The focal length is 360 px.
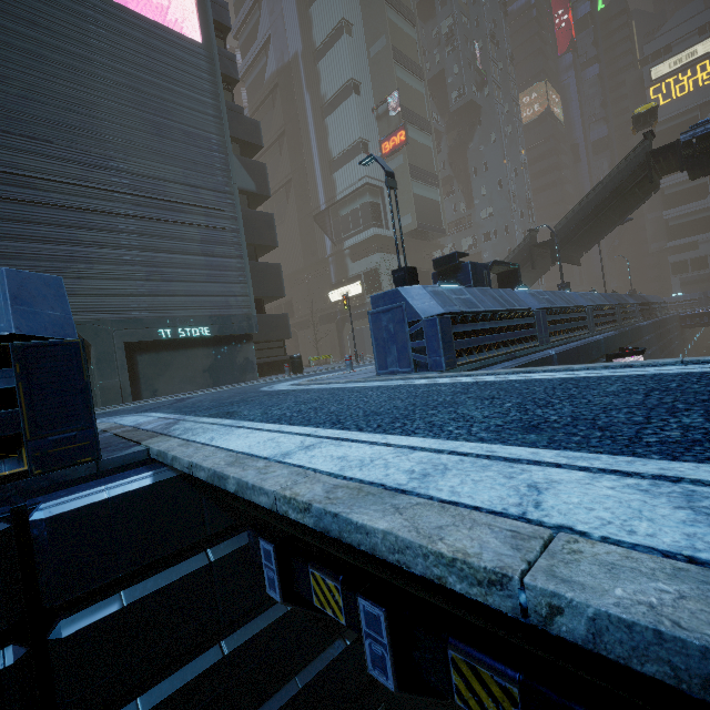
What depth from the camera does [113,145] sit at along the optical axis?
43.1ft

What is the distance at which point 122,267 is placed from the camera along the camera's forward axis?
510 inches

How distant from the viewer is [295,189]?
43.8 m

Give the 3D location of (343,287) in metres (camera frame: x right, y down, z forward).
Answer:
(-1.26, -7.27, 38.47)

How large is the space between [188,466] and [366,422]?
1548mm

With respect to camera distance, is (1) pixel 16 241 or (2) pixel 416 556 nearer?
(2) pixel 416 556

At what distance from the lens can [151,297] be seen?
13.5m

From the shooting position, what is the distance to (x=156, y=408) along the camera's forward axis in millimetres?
8641

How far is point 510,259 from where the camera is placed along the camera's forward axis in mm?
25828

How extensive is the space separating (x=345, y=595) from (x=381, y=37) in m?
47.6

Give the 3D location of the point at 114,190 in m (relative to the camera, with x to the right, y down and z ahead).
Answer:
(-8.81, -6.04, 13.02)

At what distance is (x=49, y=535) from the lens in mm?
2768

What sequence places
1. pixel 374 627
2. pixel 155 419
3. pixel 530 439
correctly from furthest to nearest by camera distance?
pixel 155 419 > pixel 374 627 > pixel 530 439

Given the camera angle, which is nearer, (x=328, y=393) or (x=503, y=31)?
(x=328, y=393)

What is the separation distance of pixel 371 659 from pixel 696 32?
102807mm

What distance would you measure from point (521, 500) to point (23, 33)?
19.0 metres

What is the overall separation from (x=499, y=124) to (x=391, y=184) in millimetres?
46011

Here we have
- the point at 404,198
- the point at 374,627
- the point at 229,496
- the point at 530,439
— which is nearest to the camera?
the point at 530,439

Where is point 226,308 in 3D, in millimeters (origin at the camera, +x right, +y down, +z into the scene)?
(-5595, -2010, 15500)

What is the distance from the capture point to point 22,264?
1112 cm

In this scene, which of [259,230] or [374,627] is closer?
[374,627]

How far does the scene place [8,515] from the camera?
2773 mm

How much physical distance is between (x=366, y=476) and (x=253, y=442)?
159 cm
